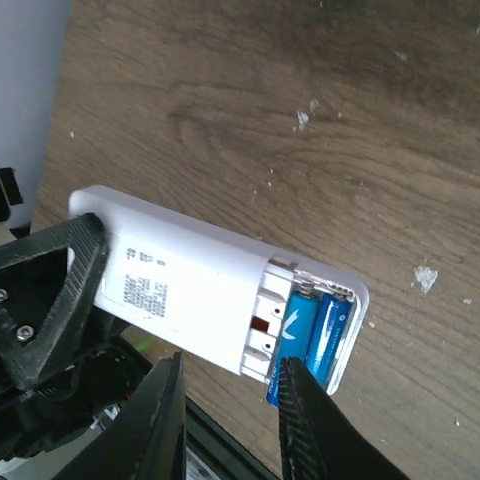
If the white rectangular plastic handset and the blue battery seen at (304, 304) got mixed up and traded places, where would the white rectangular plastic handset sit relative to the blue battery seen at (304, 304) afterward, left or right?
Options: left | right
right
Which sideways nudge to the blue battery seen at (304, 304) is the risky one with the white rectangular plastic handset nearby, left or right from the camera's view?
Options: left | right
left
